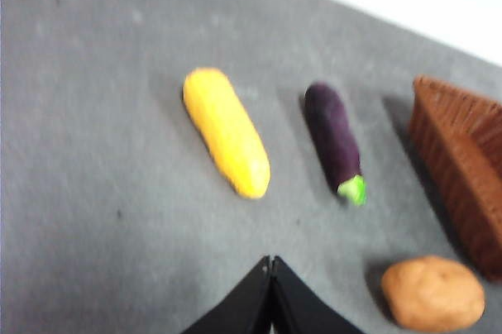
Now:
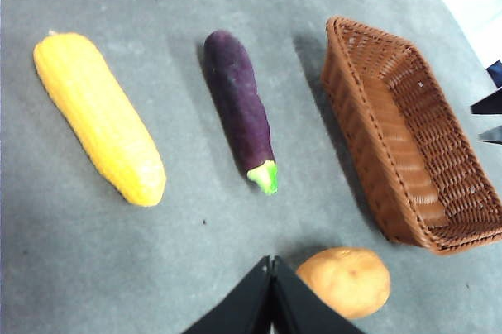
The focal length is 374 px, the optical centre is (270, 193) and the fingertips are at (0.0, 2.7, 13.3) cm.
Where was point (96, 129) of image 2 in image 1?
[222, 134]
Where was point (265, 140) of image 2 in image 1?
[355, 161]
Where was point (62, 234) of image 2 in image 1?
[188, 207]
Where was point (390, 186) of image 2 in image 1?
[482, 214]
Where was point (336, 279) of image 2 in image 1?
[424, 278]
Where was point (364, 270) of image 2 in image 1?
[455, 276]
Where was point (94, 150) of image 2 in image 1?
[219, 149]
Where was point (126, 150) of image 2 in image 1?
[243, 149]
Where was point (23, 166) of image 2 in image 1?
[166, 158]
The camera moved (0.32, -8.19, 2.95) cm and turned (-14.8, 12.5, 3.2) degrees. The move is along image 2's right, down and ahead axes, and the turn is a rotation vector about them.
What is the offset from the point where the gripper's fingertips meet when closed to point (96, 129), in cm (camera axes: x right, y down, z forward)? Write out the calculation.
Same point in image 1: (222, 134)
Lens distortion: small
Corrected for the turn = (222, 134) rotated by (14.8, -12.5, -3.2) degrees = (120, 27)
Shift in y = 27 - 129 = -102 px
Pixels from centre = 27 - 193 = -166 px
Depth = (focal length * move down - pixels from centre * move ahead) / shift = (374 * (-8.19) - (-166) * 2.95) / (-102) = (-3063.06 - (-489.7)) / (-102) = -2573.36 / (-102) = 25.2 cm
Right of the camera = (x - centre x) * depth / focal length = (96 - 270) * 25.2 / 374 = -11.7 cm
Down from the camera = (y - centre y) * depth / focal length = (129 - 193) * 25.2 / 374 = -4.3 cm
Offset = (right, down, depth) - fingertips = (-11.7, -4.3, 25.2) - (0.0, 2.7, 13.3) = (-11.7, -7.0, 11.9) cm
Would closing now pinch that exact spot? no
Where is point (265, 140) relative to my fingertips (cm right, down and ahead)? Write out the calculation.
Same point in image 1: (355, 161)
Lens distortion: small
Corrected for the turn = (355, 161) rotated by (14.8, -12.5, -3.2) degrees = (269, 58)
Shift in y = 58 - 140 = -82 px
Pixels from centre = 58 - 193 = -135 px
Depth = (focal length * move down - pixels from centre * move ahead) / shift = (374 * (-8.19) - (-135) * 2.95) / (-82) = (-3063.06 - (-398.25)) / (-82) = -2664.81 / (-82) = 32.5 cm
Right of the camera = (x - centre x) * depth / focal length = (265 - 270) * 32.5 / 374 = -0.4 cm
Down from the camera = (y - centre y) * depth / focal length = (140 - 193) * 32.5 / 374 = -4.6 cm
Offset = (right, down, depth) - fingertips = (-0.4, -4.6, 32.5) - (0.0, 2.7, 13.3) = (-0.4, -7.3, 19.2) cm
Would closing now pinch that exact spot? no
